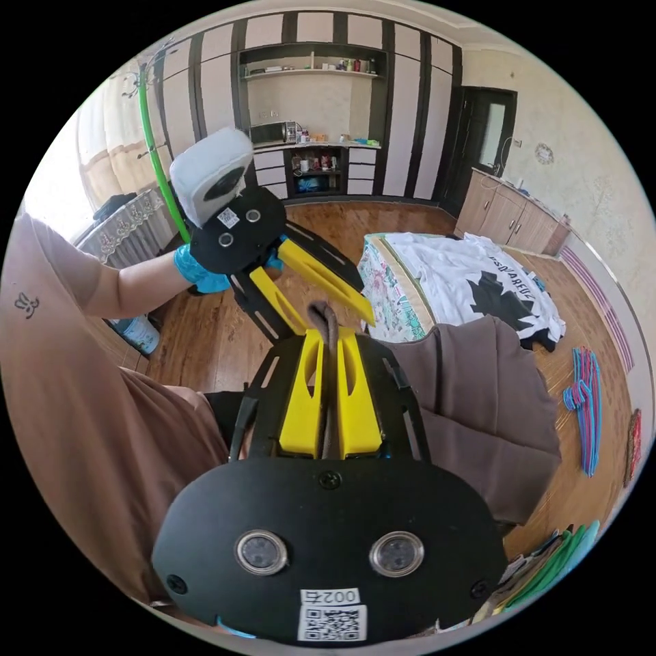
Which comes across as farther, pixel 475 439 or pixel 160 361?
pixel 160 361

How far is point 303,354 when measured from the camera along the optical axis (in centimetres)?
9.5

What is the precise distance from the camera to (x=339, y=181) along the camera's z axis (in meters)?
2.27

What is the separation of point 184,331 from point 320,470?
1.62 meters

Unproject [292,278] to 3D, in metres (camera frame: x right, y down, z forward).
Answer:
(-0.300, -0.421, 1.474)

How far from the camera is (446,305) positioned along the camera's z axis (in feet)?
1.56

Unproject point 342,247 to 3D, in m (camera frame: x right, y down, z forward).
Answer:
(0.116, -0.790, 1.709)

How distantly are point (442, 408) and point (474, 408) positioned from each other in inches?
3.09

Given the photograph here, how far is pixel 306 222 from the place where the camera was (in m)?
2.06

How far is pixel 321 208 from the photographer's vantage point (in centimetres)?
232.7

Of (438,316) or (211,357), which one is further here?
(211,357)

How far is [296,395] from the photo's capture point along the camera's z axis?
7.5cm

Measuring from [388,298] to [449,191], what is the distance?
317.1 cm

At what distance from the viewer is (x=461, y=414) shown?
30.0 cm

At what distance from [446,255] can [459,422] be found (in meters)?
0.61

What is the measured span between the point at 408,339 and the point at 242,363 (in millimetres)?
949

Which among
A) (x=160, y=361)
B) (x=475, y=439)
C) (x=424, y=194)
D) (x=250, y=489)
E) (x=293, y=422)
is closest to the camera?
(x=250, y=489)

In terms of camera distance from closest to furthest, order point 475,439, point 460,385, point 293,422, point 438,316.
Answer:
point 293,422, point 475,439, point 460,385, point 438,316

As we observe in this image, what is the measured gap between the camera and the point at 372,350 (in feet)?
0.32

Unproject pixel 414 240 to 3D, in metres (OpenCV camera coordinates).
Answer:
(0.339, -0.364, 0.680)

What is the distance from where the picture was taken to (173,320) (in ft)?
4.18

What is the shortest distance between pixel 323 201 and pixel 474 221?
2.06 m
